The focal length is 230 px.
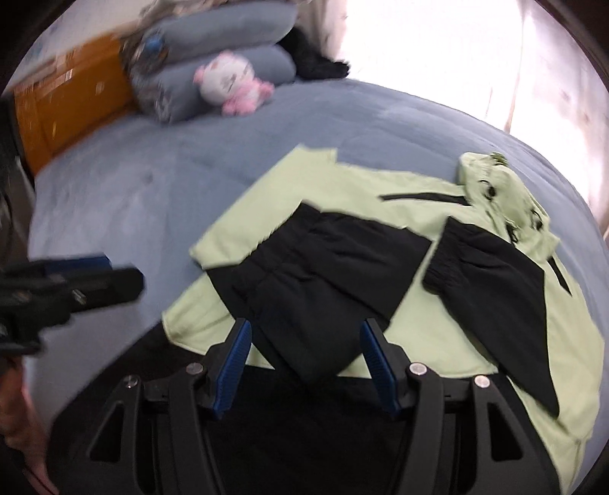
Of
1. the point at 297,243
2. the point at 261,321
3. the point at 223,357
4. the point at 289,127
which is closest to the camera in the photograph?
the point at 223,357

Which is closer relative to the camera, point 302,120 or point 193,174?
point 193,174

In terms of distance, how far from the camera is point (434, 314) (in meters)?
0.176

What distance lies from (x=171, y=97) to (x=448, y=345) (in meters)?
0.778

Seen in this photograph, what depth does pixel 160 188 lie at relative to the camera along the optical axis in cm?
29.7

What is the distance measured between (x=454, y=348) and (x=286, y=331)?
13.8cm

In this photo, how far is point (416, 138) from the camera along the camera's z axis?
420 millimetres

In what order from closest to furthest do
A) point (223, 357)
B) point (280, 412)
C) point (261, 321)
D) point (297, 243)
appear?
1. point (223, 357)
2. point (280, 412)
3. point (261, 321)
4. point (297, 243)

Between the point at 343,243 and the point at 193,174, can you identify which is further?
the point at 193,174

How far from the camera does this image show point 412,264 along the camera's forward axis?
18.8 cm

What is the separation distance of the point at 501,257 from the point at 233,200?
13.49 inches

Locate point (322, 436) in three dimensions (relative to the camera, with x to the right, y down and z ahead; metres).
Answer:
(0.010, 0.107, 0.115)

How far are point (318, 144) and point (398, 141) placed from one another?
0.169 meters

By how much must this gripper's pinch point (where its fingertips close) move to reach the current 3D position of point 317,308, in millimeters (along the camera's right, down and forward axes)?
(7, -6, 25)

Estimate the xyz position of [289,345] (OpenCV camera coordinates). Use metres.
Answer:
(-0.010, 0.053, 0.142)

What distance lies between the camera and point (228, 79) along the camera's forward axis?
0.432 m

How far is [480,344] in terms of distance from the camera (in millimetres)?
156

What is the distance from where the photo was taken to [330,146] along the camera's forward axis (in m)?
0.375

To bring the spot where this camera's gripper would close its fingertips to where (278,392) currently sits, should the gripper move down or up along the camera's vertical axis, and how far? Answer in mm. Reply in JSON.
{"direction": "down", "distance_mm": 47}

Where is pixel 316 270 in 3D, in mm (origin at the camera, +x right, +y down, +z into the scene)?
(8, 6, 170)

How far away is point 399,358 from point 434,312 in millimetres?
123

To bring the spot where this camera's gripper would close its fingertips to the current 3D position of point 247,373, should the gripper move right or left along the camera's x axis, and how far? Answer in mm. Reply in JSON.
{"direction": "left", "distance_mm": 40}

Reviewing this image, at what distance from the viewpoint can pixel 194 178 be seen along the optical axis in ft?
1.018

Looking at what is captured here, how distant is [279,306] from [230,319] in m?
0.044

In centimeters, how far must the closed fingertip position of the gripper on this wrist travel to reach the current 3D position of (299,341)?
2.0

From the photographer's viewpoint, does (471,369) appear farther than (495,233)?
No

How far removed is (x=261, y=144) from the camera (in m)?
0.383
